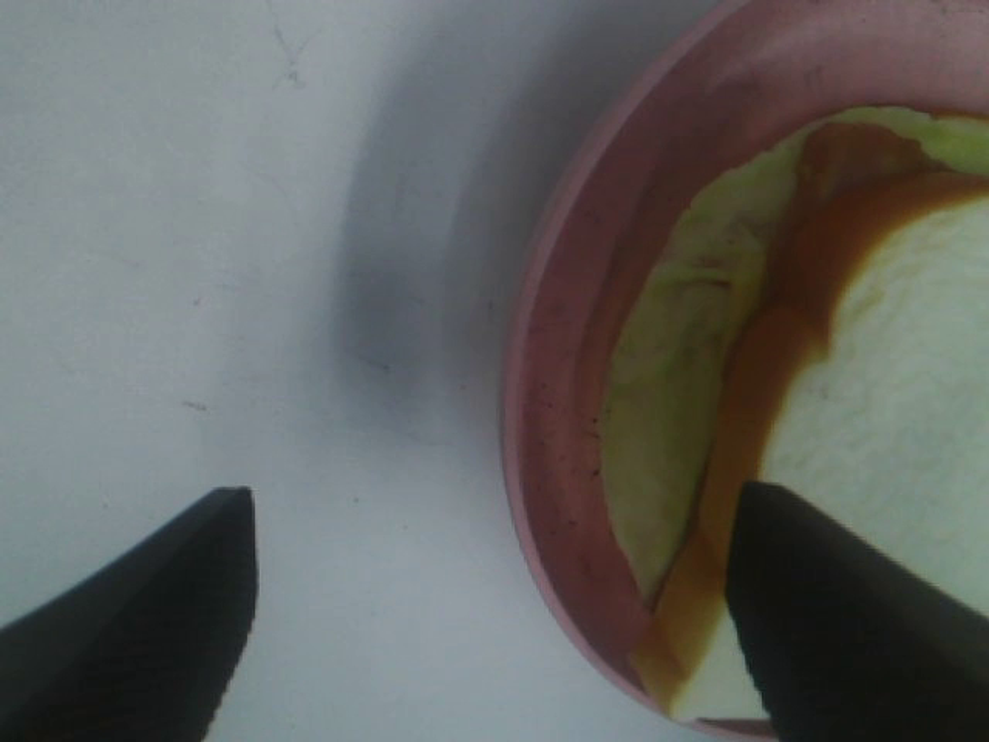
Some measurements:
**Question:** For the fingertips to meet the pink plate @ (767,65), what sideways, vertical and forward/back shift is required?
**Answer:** Right 6.3 cm, then up 6.7 cm, then forward 8.3 cm

